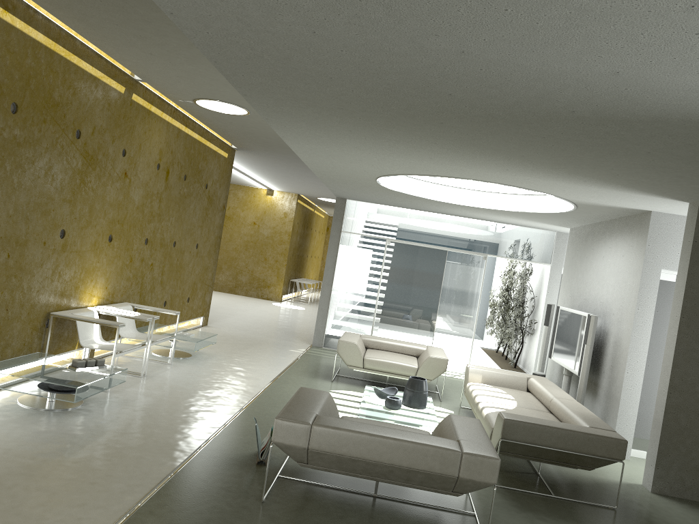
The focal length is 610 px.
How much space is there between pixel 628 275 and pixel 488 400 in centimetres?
220

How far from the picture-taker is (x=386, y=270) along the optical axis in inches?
422

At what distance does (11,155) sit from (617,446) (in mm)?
5547

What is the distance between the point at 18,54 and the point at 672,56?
15.7 feet

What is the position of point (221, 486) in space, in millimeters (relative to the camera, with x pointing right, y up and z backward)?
(-870, -1530, -4117)

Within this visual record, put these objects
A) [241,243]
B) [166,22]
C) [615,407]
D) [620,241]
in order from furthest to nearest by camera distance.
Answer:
[241,243], [620,241], [615,407], [166,22]

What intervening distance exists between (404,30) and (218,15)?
0.88 meters

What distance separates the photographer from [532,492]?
16.4 feet

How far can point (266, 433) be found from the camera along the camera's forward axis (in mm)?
5425

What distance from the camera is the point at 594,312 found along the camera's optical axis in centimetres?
785

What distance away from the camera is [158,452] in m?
4.56

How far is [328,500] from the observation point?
4177mm

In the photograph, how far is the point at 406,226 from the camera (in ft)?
35.2

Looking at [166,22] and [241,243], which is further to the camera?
[241,243]

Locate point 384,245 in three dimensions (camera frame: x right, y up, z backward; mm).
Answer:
(625, 285, -10759)

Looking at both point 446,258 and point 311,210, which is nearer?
point 446,258

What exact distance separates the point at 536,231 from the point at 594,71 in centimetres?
807

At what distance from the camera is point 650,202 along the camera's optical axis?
19.9 feet

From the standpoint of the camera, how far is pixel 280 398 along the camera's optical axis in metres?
6.76

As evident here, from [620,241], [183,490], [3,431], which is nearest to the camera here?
[183,490]

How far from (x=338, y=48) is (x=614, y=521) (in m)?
4.06

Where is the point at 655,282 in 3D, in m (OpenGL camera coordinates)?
(3.31, -0.22, -6.54)
